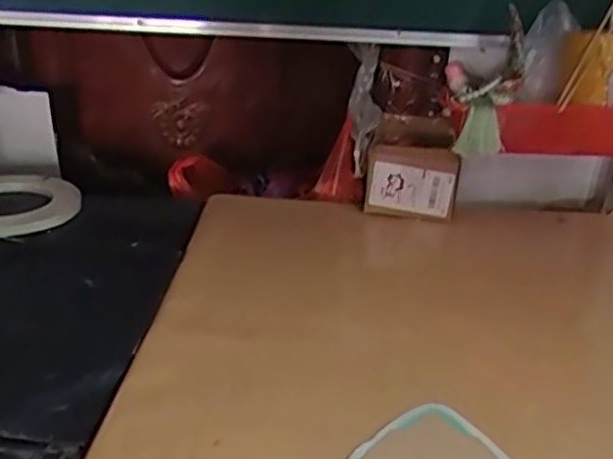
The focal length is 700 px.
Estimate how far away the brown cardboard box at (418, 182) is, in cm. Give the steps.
Endpoints: (366, 182), (457, 182)
Actual size ≈ 14.7 cm
Size in pixels = 457 - 366 = 91 px
Depth = focal length × actual size / size in pixels = 700 × 14.7 / 91 = 113.1 cm
